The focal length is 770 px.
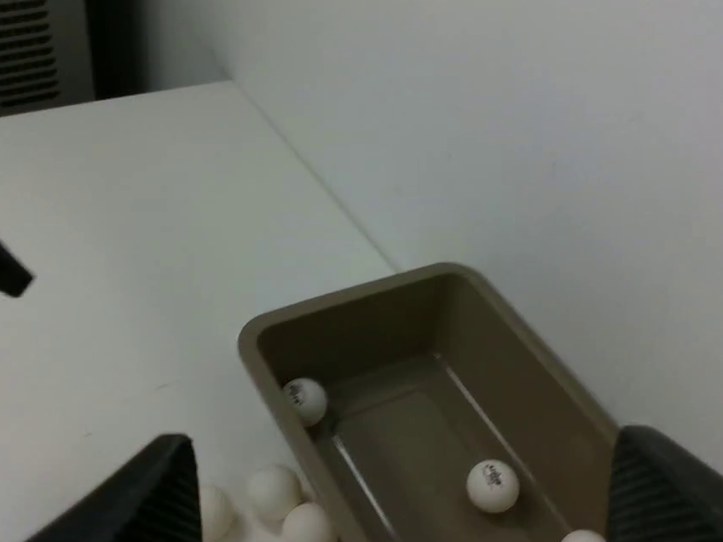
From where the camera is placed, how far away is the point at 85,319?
71.2 centimetres

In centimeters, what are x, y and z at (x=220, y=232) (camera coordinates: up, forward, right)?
(4.2, 83.9, -15.2)

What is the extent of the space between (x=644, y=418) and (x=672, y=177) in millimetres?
192

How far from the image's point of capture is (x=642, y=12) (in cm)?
49.3

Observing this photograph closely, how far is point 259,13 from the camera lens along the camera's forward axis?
0.934 m

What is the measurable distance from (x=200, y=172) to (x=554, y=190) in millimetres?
463

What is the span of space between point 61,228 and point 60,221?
0.012m

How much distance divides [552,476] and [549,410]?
61mm

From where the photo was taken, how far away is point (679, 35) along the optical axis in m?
0.475

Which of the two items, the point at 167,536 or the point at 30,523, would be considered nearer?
the point at 167,536

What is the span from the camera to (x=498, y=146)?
0.636 meters

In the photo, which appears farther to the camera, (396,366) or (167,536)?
(396,366)

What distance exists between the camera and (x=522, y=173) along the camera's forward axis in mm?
620

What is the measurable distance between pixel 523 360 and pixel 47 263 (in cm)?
45.8

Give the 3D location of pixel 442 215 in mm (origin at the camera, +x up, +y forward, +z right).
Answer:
(53, 732, 77)

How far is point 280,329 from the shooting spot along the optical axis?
2.003 ft

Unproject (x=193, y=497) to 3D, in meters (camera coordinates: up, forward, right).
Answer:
(-0.034, 0.115, -0.025)

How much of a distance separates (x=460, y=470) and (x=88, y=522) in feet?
1.922

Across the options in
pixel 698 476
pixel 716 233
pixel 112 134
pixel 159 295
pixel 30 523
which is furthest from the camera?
pixel 112 134

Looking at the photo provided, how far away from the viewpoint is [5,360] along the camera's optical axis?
66.3 centimetres

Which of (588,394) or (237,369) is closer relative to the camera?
(588,394)

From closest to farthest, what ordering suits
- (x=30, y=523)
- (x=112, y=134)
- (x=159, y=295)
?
1. (x=30, y=523)
2. (x=159, y=295)
3. (x=112, y=134)

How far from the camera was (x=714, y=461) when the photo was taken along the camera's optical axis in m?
0.540
